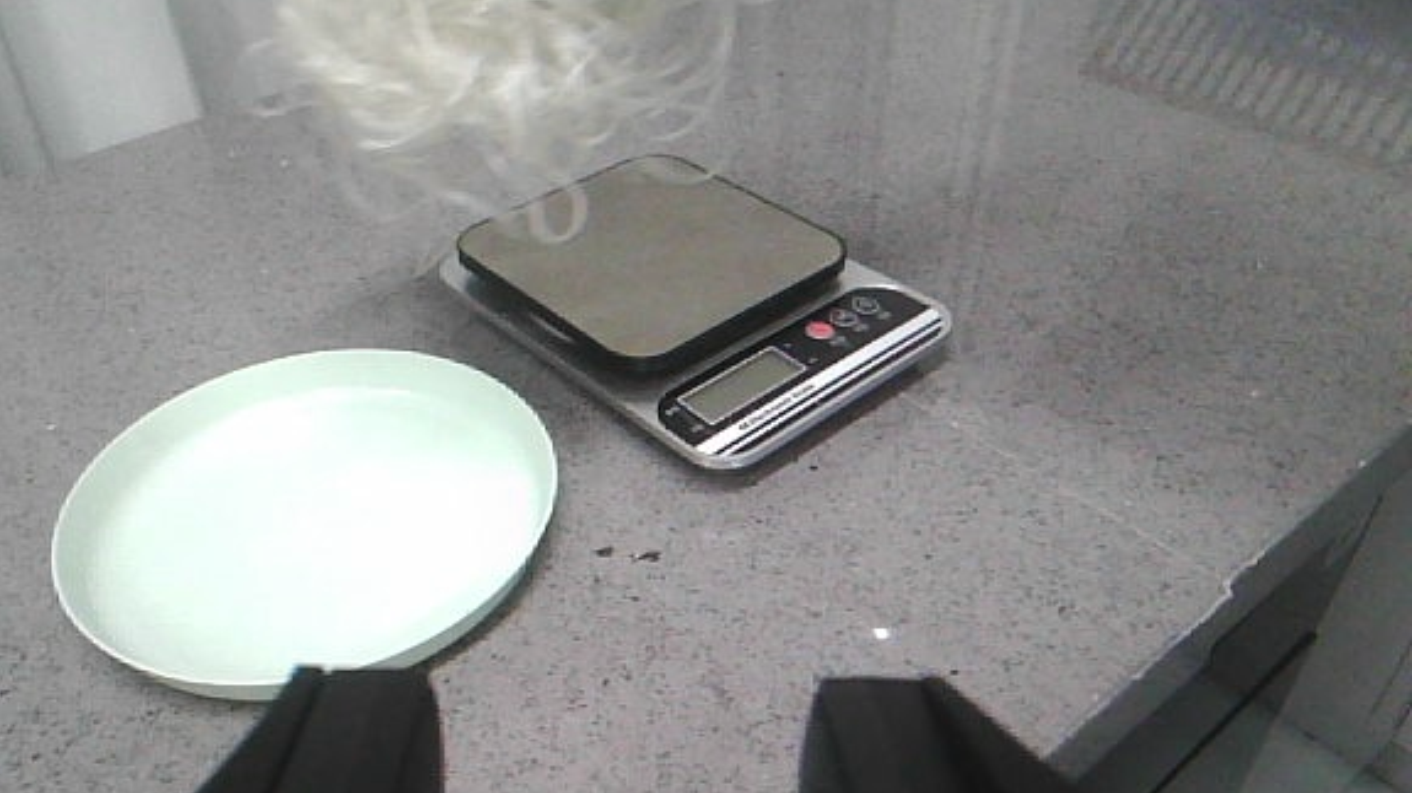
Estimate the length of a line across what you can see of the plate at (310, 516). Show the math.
Physical size ≈ 17.9 cm
Edges: (51, 583), (555, 461)
Size in pixels = √((555 - 51)² + (583 - 461)²) = 519 px
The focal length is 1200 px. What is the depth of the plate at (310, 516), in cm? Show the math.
Depth = focal length · physical size / size in pixels = 1200 · 17.9 / 519 = 41.4 cm
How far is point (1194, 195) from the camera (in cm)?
63.0
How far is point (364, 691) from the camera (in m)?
0.105
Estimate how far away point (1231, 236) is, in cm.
59.7
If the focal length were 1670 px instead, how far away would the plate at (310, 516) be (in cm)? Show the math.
Depth = focal length · physical size / size in pixels = 1670 · 17.9 / 519 = 57.6 cm
